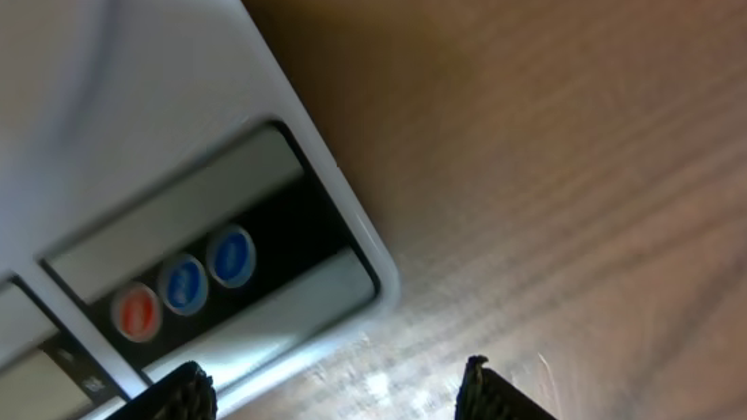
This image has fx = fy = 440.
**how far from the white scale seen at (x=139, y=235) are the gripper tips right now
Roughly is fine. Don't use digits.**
Sixty millimetres

